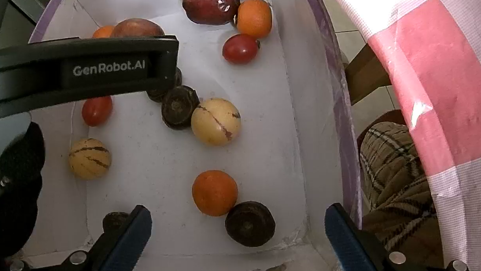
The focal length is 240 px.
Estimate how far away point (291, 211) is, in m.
0.20
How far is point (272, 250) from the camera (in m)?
0.20
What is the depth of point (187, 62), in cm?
24.2
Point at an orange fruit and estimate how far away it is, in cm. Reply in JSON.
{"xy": [253, 12], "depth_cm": 21.0}
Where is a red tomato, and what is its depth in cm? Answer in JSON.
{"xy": [96, 110], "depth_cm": 22.6}
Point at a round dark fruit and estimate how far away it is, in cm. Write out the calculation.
Location: (249, 222)
Edges: (234, 240), (266, 208)
Size in the image = sqrt((266 - 234)^2 + (240 - 208)^2) = 45 px
Actual size: about 3.7 cm
Distance = focal length * actual size / size in the image = 240 * 3.7 / 45 = 19.7 cm
